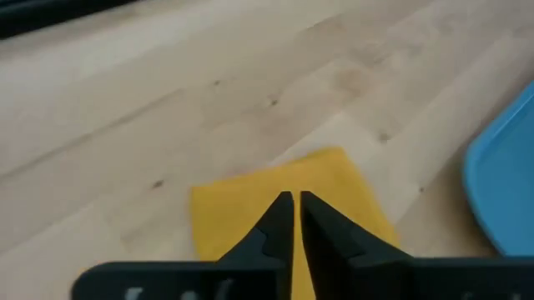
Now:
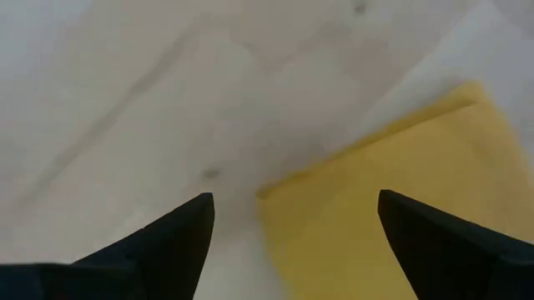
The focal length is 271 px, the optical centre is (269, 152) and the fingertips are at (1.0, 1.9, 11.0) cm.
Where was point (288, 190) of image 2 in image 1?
[211, 193]
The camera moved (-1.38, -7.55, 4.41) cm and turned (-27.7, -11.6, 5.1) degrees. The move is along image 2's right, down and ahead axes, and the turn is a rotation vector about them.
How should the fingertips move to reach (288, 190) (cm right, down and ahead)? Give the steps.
In image 1: (211, 193)
Lens distortion: small
Corrected for the turn = (211, 193) rotated by (27.7, 11.6, -5.1) degrees = (264, 61)
Parallax in y = 61 - 190 = -129 px
Pixels from centre = 61 - 152 = -91 px
Depth = (focal length * move down - pixels from centre * move ahead) / parallax = (271 * (-7.55) - (-91) * 4.41) / (-129) = (-2046.05 - (-401.31)) / (-129) = -1644.74 / (-129) = 12.7 cm
Right of the camera = (x - centre x) * depth / focal length = (288 - 269) * 12.7 / 271 = 0.9 cm
Down from the camera = (y - centre y) * depth / focal length = (190 - 152) * 12.7 / 271 = 1.8 cm
Offset = (right, down, depth) - fingertips = (0.9, 1.8, 12.7) - (1.0, 1.9, 11.0) = (-0.1, -0.1, 1.7) cm
Between the fingers? no
